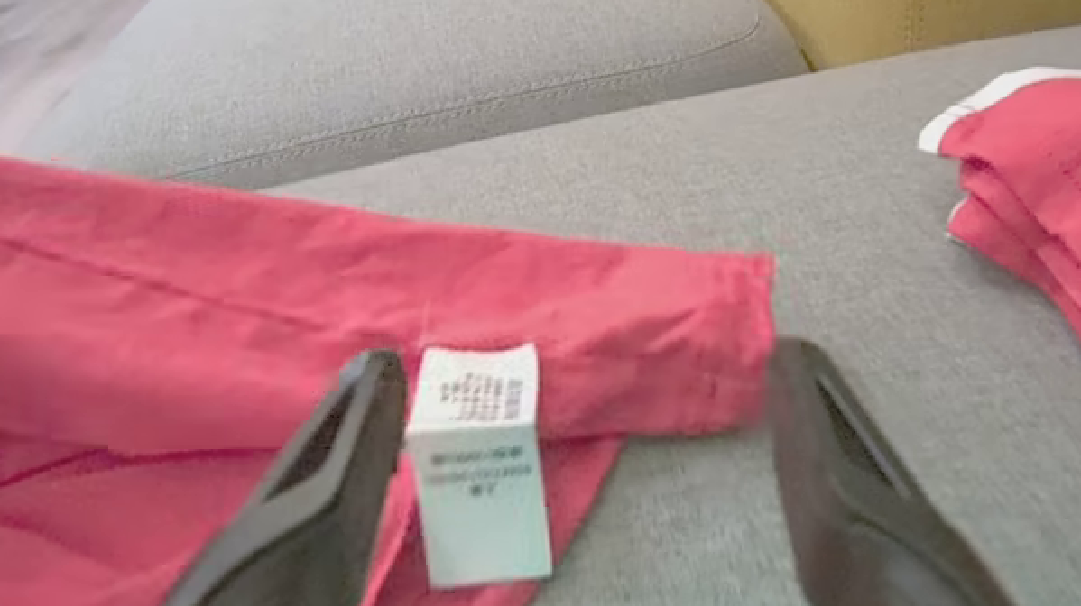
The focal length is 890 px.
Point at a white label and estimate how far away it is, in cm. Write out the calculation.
Position in the image: (479, 459)
Edges: (468, 353), (485, 585)
Apparent size = √((485 - 468)² + (585 - 353)²) = 233 px
Real size ≈ 4.7 cm
Distance from the camera = focal length · real size / apparent size = 890 · 4.7 / 233 = 18.0 cm
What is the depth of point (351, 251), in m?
0.21
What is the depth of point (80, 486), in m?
0.21
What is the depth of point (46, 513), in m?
0.21
